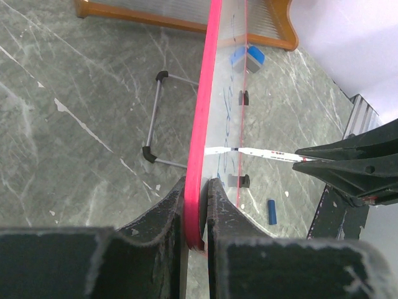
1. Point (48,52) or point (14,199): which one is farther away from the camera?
Point (48,52) is further.
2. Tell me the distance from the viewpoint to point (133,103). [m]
About 0.401 metres.
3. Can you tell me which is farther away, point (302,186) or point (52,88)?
Point (302,186) lies farther out.
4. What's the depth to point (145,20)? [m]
I'd estimate 0.456 metres.
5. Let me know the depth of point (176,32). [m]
It's about 0.502 metres away.
